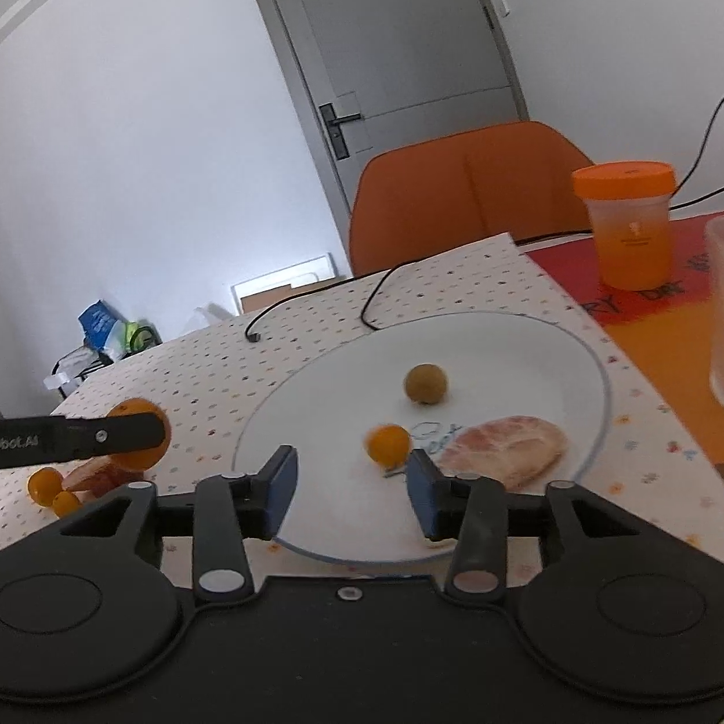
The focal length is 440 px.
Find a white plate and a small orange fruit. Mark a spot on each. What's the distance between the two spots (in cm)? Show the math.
White plate: pixel (506, 364), depth ≈ 26.3 cm
Small orange fruit: pixel (387, 445), depth ≈ 22.9 cm
Gap in the image plane ≈ 9.0 cm
Depth gap = 26.3 - 22.9 = 3.4 cm
Total distance = √(gap in the image plane² + depth gap²) = √(9.0² + 3.4²) = 9.6 cm
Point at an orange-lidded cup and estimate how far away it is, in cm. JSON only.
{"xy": [626, 196], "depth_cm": 28.5}
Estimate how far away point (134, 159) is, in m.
1.605
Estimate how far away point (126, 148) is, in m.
1.581
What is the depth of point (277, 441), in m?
0.257
